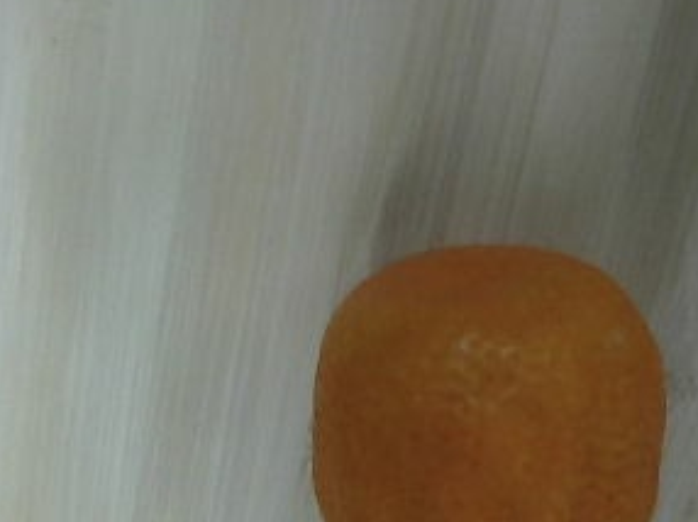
- Is the point at (564, 20) more than 20 inches from where the picture was taken? Reply YES or NO.
- NO.
- Give me the range from the camera to the point at (203, 364). Give it in inches.
- ~10.6 inches.
- The point at (633, 359) or the point at (233, 262): which one is farther away from the camera?
- The point at (233, 262).
- Range to the point at (682, 13)? Give it in inches.
- ~9.4 inches.
- In this picture, how far from the camera is the point at (279, 57)? Give it in inches.
- ~9.8 inches.
- Give me the direct distance from the point at (564, 20) to the point at (279, 57). Give it in inches.
- ~2.5 inches.
- So how far away from us is the point at (18, 8) in this picture? Give it in inches.
- ~9.8 inches.
